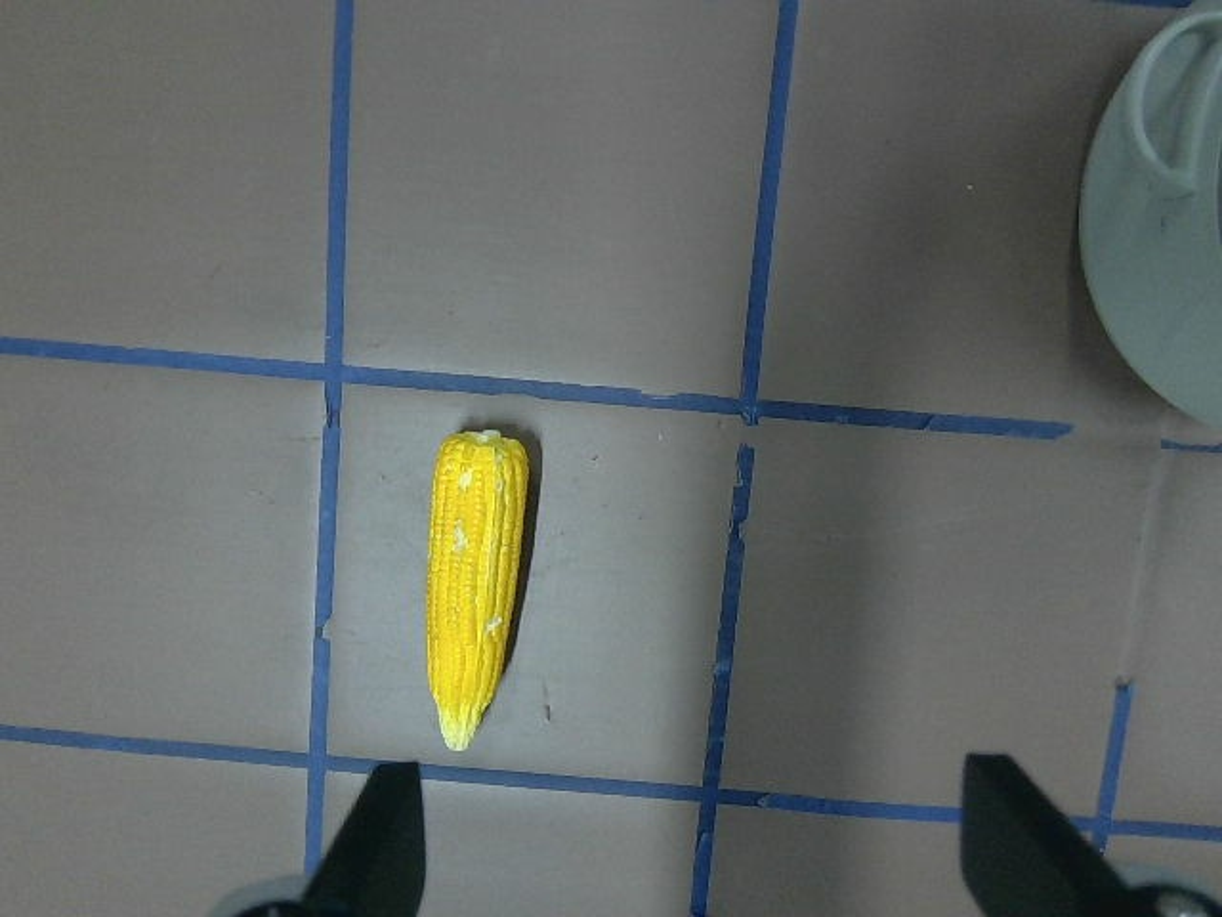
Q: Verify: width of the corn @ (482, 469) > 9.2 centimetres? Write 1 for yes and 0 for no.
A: 0
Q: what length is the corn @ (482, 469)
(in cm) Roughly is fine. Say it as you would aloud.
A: eighteen centimetres
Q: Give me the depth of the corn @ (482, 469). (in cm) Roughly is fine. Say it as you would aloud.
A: forty-six centimetres
